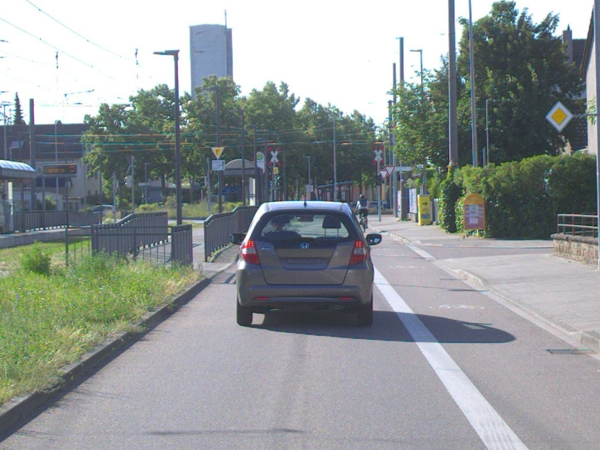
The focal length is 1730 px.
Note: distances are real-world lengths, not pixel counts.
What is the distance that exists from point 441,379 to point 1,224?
5259cm

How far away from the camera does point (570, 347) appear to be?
1820 cm

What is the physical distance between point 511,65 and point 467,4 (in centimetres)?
957

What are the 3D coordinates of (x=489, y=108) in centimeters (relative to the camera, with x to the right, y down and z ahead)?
(781, -476, 7147)

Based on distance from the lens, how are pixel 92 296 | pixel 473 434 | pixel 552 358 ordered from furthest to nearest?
pixel 92 296 → pixel 552 358 → pixel 473 434

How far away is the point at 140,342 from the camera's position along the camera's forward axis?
1828 centimetres

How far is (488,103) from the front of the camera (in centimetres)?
7140

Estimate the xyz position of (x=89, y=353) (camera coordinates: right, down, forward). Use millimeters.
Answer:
(-1916, 1158, 15806)

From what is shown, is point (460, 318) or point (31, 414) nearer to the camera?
point (31, 414)

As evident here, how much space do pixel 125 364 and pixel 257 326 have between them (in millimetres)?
4536

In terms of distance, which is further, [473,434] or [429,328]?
[429,328]

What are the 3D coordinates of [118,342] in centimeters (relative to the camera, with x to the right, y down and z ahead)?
(-182, 117, 1738)

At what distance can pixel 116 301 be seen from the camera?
67.4 ft

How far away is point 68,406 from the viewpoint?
12.9 meters

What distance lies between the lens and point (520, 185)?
55.7 m

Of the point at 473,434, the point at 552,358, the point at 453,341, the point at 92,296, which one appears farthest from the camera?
the point at 92,296

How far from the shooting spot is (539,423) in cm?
1210

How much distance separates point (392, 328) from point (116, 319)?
3.23m

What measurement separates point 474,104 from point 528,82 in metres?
2.44

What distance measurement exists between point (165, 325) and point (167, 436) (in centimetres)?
950

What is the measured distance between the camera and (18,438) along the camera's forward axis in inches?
436

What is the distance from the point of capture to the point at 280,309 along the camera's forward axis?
808 inches
